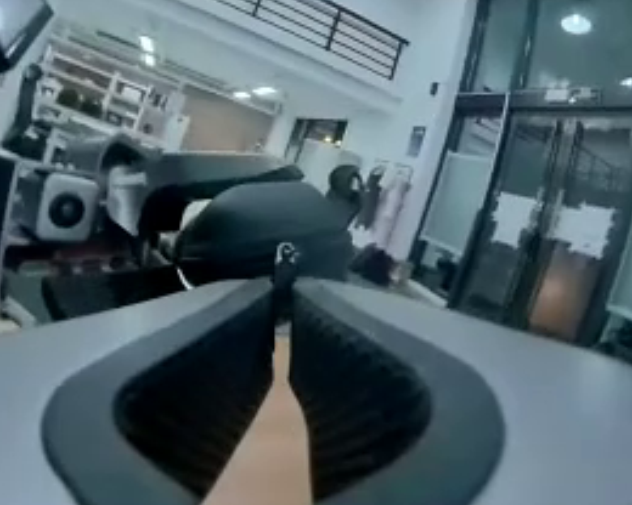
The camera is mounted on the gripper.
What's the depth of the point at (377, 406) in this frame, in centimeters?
9
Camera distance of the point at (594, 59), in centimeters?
290
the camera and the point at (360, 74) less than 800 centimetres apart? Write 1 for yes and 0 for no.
1
